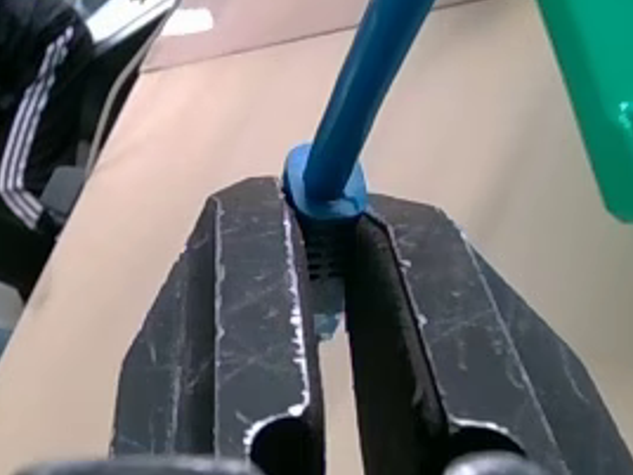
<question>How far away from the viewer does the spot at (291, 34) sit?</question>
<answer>51.7 centimetres</answer>
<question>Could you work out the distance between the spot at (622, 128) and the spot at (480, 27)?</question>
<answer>15.4 centimetres</answer>
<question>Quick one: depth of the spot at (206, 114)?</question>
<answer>57.9 centimetres</answer>
